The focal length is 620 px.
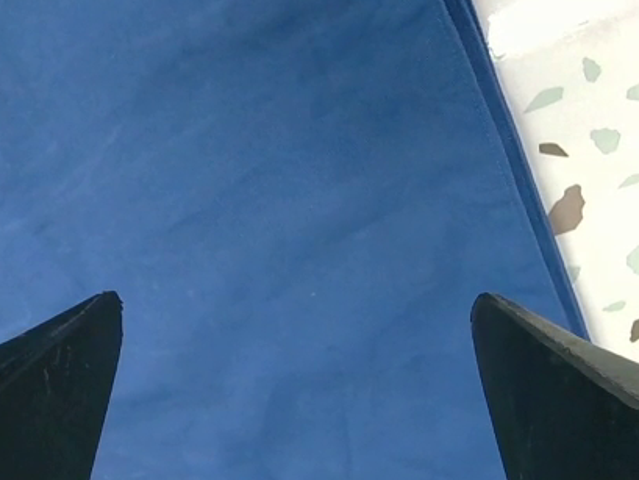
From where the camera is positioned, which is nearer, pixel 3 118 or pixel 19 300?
pixel 3 118

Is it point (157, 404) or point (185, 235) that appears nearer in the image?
point (185, 235)

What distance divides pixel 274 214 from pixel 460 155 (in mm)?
71

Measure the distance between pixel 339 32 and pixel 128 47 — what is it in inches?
2.79

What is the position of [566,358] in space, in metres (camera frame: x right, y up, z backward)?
(0.040, -0.019, -0.100)

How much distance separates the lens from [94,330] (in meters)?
0.13

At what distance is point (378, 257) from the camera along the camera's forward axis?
0.781 ft

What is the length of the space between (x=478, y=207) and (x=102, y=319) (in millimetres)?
140

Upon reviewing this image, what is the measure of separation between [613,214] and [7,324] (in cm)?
26.1

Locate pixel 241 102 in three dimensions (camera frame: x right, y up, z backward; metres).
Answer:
(-0.027, 0.047, -0.210)

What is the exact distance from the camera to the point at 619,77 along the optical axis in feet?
0.65

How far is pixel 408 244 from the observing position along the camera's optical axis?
0.768 ft

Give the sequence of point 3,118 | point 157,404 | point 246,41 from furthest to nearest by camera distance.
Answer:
point 157,404 → point 3,118 → point 246,41

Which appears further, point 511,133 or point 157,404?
point 157,404

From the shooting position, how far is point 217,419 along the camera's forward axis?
0.984 ft

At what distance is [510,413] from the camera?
124 mm

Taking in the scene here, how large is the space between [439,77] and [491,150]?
0.105 feet

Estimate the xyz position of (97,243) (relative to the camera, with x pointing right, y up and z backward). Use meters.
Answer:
(-0.091, -0.001, -0.249)

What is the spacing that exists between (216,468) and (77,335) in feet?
0.76

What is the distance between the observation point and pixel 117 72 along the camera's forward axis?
20.8cm

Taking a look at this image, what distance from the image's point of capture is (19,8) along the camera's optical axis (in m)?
0.20

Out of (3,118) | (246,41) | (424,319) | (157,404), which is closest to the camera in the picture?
(246,41)

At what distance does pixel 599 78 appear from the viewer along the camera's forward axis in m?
0.20
